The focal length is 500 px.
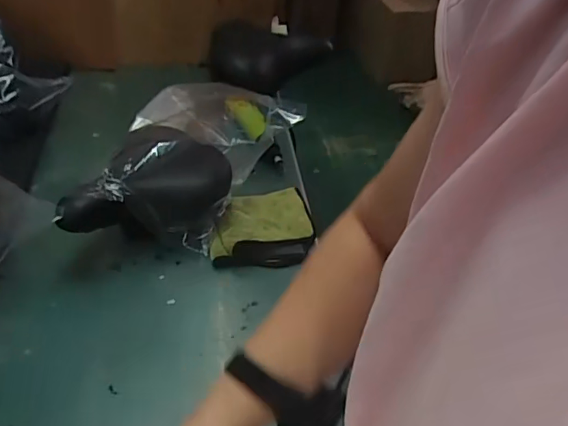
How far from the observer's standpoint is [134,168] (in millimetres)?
600

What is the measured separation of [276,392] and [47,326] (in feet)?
1.123

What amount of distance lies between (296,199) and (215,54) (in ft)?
1.516

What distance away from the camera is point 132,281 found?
653 mm

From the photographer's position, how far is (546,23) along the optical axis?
199mm

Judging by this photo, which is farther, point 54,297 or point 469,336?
point 54,297

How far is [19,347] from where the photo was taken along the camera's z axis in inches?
22.42

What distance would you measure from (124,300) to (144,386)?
0.418 ft

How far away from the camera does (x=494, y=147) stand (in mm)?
196

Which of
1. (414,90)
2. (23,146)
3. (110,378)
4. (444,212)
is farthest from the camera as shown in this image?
(414,90)

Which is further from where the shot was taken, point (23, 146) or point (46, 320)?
point (23, 146)

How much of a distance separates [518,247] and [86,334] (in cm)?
52.6

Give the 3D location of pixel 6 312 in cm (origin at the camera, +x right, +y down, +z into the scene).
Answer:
(-36.1, 12.9, 62.1)

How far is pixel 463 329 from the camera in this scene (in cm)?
21.0

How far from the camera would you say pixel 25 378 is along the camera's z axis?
536mm

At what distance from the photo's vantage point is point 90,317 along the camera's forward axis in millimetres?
602

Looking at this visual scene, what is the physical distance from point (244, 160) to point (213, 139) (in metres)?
0.065

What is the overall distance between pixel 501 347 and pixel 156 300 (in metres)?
0.513

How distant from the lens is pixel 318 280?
14.93 inches

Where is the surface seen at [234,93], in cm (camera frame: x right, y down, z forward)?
(-8.6, -20.3, 84.9)

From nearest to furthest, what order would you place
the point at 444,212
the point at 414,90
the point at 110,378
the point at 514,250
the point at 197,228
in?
1. the point at 514,250
2. the point at 444,212
3. the point at 110,378
4. the point at 197,228
5. the point at 414,90

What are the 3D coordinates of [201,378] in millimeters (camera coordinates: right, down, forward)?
(-95, 191, 556)

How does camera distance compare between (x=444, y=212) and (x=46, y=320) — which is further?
(x=46, y=320)
